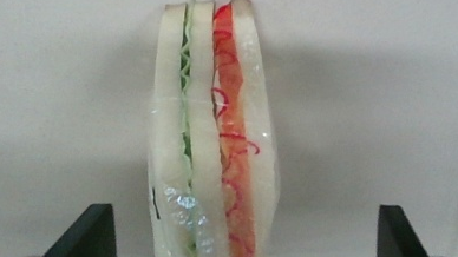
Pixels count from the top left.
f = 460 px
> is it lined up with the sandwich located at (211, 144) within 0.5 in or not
nope
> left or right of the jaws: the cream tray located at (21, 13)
left
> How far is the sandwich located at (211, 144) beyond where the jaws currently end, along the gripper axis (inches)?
0.9
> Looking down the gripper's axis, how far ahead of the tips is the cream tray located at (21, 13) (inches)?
2.8
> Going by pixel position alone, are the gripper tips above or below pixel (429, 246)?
above
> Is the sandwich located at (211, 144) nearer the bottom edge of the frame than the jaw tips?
nope
